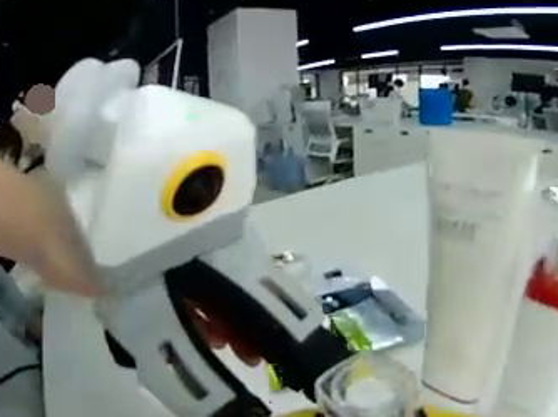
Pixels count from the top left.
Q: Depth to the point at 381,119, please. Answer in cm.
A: 307.7 centimeters.
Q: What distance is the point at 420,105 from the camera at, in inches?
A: 108.0 inches.
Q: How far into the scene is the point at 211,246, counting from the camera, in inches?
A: 5.9 inches.
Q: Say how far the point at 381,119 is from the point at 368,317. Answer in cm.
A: 303.3 centimeters.
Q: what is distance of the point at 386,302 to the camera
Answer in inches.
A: 13.3 inches.
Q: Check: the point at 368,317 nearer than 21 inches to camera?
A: Yes.
